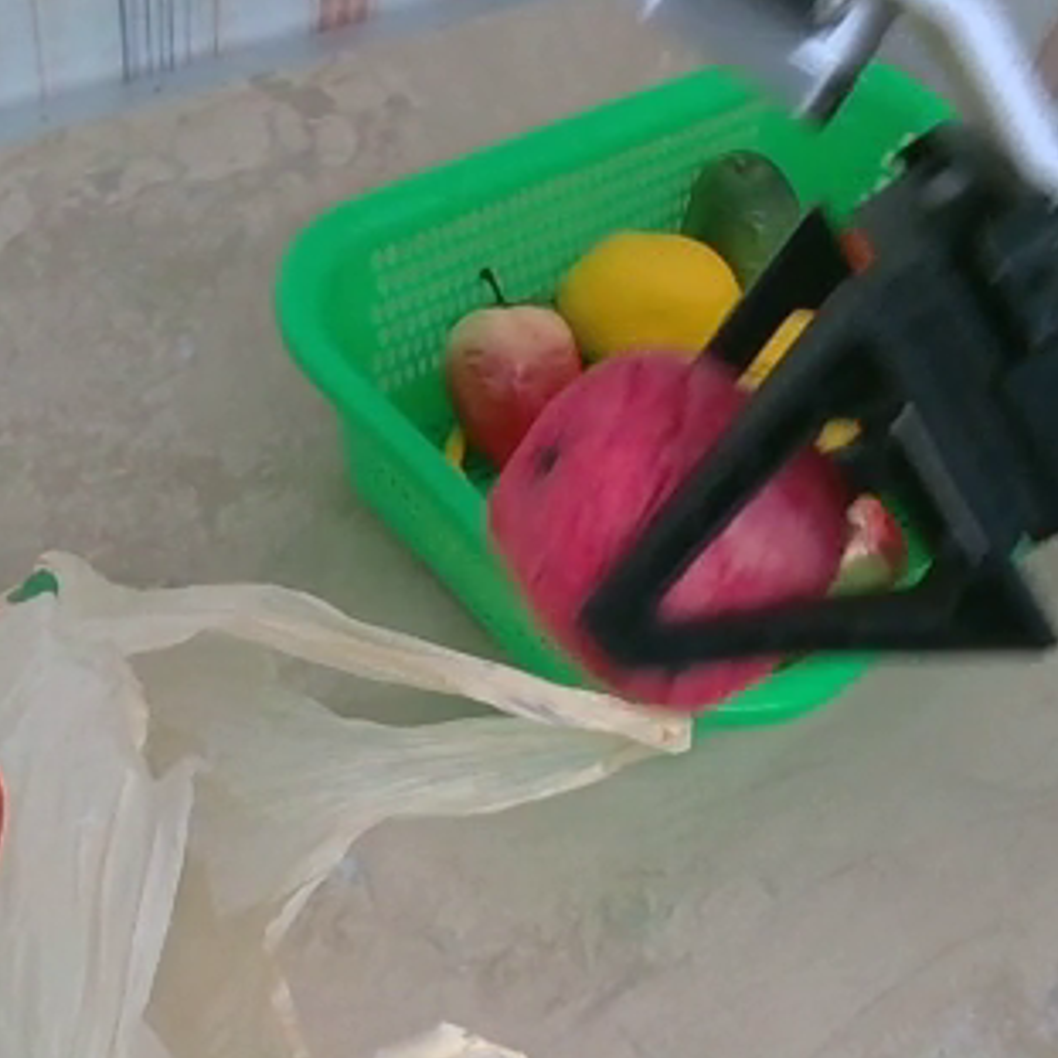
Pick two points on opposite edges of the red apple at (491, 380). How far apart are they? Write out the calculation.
Actual span ≈ 5.8 cm
Endpoints: (460, 419), (549, 312)
Apparent span = √((549 − 460)² + (419 − 312)²) = 139 px
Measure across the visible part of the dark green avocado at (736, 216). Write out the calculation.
Actual span ≈ 4.8 cm
Endpoints: (710, 243), (782, 171)
Apparent span = √((782 − 710)² + (243 − 171)²) = 102 px
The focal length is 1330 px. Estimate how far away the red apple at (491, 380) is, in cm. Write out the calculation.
Distance from the camera = focal length × actual span ÷ apparent span = 1330 × 5.8 ÷ 139 = 55.5 cm
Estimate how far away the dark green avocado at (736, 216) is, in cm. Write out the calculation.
Distance from the camera = focal length × actual span ÷ apparent span = 1330 × 4.8 ÷ 102 = 62.6 cm
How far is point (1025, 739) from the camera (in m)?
0.568
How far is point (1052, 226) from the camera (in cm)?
19.0
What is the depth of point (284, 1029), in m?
0.436
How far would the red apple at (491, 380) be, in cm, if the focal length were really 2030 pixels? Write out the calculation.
Distance from the camera = focal length × actual span ÷ apparent span = 2030 × 5.8 ÷ 139 = 84.7 cm
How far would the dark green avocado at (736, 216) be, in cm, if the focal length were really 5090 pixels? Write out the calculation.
Distance from the camera = focal length × actual span ÷ apparent span = 5090 × 4.8 ÷ 102 = 239.5 cm
